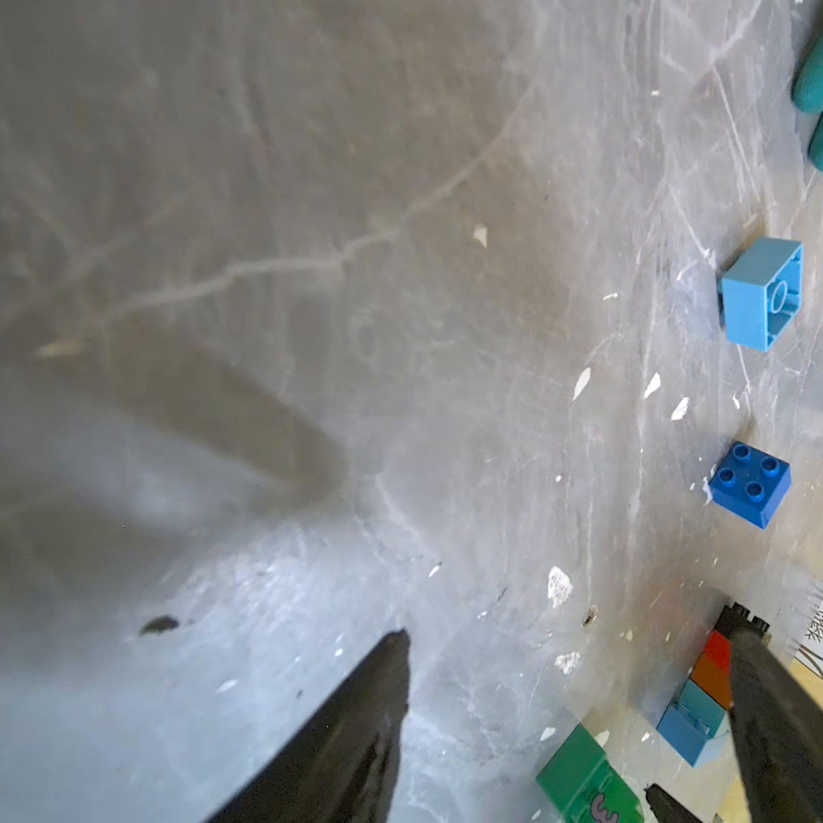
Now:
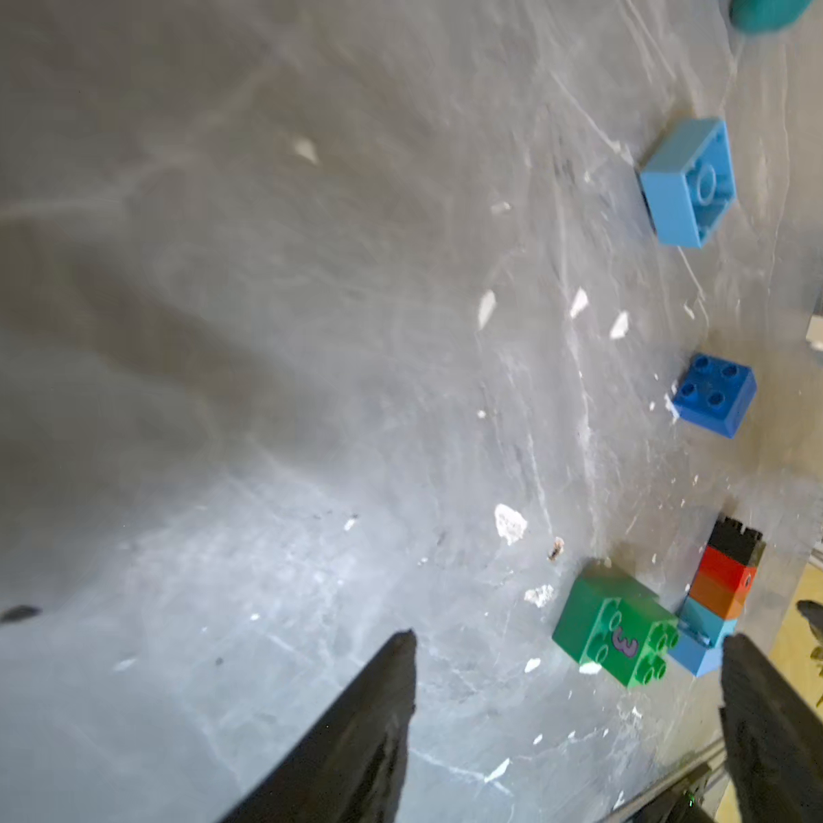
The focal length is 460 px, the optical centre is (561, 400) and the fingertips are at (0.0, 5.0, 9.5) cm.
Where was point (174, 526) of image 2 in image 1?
[302, 556]
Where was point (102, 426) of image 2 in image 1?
[274, 458]
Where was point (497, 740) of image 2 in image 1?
[502, 810]
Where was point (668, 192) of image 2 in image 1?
[748, 299]
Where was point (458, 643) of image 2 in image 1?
[492, 702]
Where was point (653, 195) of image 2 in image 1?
[729, 298]
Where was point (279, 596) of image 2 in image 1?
[363, 634]
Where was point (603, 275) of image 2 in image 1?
[676, 362]
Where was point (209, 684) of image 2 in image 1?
[285, 716]
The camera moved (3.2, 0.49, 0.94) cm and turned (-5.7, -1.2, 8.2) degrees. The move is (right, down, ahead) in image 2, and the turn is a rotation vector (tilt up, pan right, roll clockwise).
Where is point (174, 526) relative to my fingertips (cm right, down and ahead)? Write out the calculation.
In image 1: (302, 556)
Lens distortion: small
Without the rotation = (302, 556) rotated by (5.7, 1.2, -8.2) degrees = (343, 538)
Parallax in x = 343 − 174 = 169 px
Pixels from centre = 343 − 561 = -218 px
Depth = (focal length × move right − pixels from centre × move ahead) / parallax = (460 × 3.2 − (-218) × 0.94) / 169 = (1472 − (-204.92)) / 169 = 1676.92 / 169 = 9.9 cm
Right of the camera = (x − centre x) × depth / focal length = (174 − 561) × 9.9 / 460 = -8.3 cm
Down from the camera = (y − centre y) × depth / focal length = (526 − 400) × 9.9 / 460 = 2.7 cm
Offset = (right, down, depth) − fingertips = (-8.3, 2.7, 9.9) − (0.0, 5.0, 9.5) = (-8.3, -2.3, 0.4) cm
Is that point where the fingertips would close? no
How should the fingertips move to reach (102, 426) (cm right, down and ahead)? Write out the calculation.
In image 1: (274, 458)
Lens distortion: small
Without the rotation = (274, 458) rotated by (5.7, 1.2, -8.2) degrees = (298, 450)
Parallax in x = 298 − 102 = 196 px
Pixels from centre = 298 − 561 = -263 px
Depth = (focal length × move right − pixels from centre × move ahead) / parallax = (460 × 3.2 − (-263) × 0.94) / 196 = (1472 − (-247.22)) / 196 = 1719.22 / 196 = 8.8 cm
Right of the camera = (x − centre x) × depth / focal length = (102 − 561) × 8.8 / 460 = -8.8 cm
Down from the camera = (y − centre y) × depth / focal length = (426 − 400) × 8.8 / 460 = 0.5 cm
Offset = (right, down, depth) − fingertips = (-8.8, 0.5, 8.8) − (0.0, 5.0, 9.5) = (-8.8, -4.5, -0.7) cm
Is that point where the fingertips would close? no
